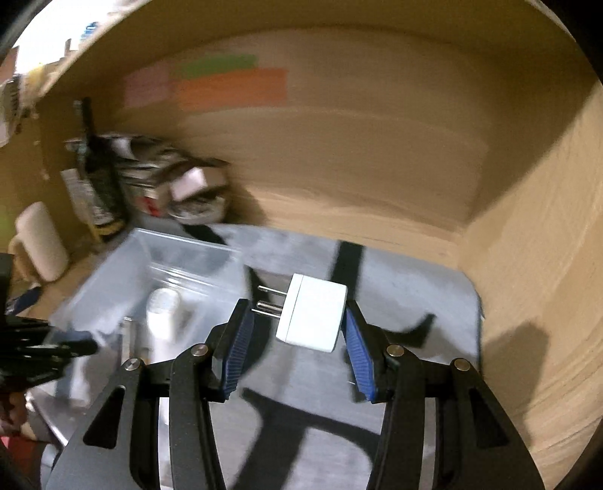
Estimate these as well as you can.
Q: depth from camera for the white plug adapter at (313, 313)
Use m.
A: About 0.110 metres.
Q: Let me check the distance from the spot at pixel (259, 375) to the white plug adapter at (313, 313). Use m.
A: About 0.140 metres.
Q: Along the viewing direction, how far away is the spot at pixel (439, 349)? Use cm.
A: About 21.8 centimetres.
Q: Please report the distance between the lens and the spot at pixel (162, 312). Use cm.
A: About 21.0 centimetres.
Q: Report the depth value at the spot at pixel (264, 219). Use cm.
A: About 43.7 centimetres.
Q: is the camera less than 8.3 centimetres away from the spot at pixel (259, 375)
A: No.
